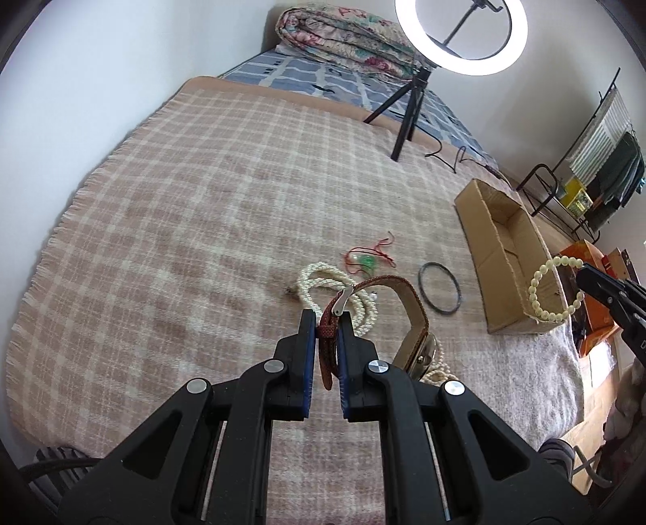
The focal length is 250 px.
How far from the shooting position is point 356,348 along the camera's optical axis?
9.0 centimetres

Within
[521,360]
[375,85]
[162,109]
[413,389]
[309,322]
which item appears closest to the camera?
[413,389]

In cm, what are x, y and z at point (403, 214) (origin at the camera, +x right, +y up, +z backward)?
(11.5, 5.7, -34.3)

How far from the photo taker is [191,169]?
276 millimetres

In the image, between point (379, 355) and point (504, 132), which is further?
point (504, 132)

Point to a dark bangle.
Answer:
(439, 288)

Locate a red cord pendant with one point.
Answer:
[370,258]

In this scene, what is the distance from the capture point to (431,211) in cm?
36.9

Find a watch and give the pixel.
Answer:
(403, 318)

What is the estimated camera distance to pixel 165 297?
0.188 m

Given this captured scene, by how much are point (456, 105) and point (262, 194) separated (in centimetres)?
181.3

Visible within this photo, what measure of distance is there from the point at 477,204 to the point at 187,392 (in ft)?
1.336

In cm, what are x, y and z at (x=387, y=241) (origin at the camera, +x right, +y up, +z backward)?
(7.9, 1.6, -30.1)

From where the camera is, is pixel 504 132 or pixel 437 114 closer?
pixel 437 114

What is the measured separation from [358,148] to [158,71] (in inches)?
16.52

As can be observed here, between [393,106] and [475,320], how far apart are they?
74.8 centimetres

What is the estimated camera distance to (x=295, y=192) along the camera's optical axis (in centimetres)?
30.4

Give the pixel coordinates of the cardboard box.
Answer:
(504, 250)

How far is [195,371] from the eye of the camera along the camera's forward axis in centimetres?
16.6

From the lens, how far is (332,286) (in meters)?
0.244

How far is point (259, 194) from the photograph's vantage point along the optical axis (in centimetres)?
28.4
